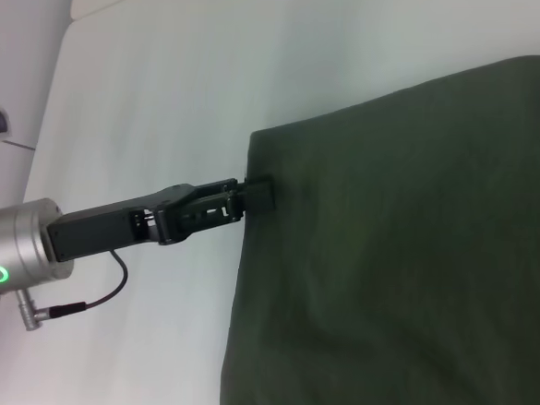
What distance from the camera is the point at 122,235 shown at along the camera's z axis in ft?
1.211

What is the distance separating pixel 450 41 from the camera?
1.160 feet

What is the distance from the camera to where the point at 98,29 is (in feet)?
2.601

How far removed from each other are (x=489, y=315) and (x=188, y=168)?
1.098ft

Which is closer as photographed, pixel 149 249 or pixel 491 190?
pixel 491 190

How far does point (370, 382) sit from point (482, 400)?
0.207 ft

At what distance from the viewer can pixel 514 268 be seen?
0.284 meters

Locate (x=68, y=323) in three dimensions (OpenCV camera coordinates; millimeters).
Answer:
(-235, 142, 667)

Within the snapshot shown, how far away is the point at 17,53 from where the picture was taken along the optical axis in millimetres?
872

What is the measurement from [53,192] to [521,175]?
0.656 metres

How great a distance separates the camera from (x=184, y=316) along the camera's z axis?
500mm

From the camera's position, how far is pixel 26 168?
0.890m

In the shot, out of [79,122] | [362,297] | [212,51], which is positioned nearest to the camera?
[362,297]

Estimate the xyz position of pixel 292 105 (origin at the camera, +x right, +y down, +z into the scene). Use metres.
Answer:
(0.018, -0.078, 0.451)

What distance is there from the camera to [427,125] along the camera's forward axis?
345mm

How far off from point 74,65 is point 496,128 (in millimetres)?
681

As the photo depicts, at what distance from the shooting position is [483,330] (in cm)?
28.8

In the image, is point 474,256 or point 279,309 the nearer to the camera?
point 474,256

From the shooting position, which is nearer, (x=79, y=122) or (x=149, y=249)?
(x=149, y=249)

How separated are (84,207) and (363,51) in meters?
0.438

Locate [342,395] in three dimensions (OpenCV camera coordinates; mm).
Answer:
(42, 112, 327)

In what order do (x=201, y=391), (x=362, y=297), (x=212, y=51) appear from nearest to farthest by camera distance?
1. (x=362, y=297)
2. (x=201, y=391)
3. (x=212, y=51)
